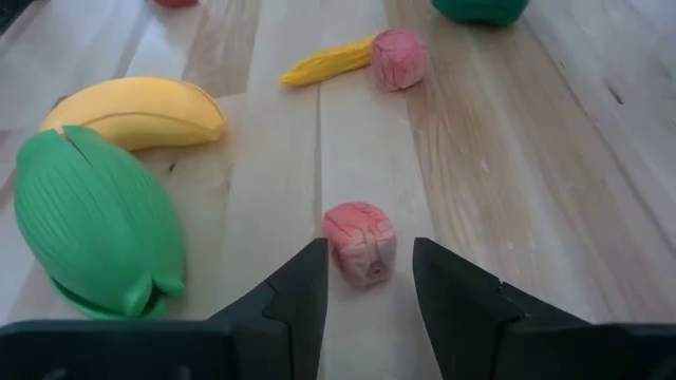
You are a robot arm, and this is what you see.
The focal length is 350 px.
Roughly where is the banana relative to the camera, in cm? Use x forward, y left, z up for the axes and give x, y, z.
[16.0, 9.5, 3.8]
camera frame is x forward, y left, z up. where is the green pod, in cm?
[11.3, 8.1, -1.0]
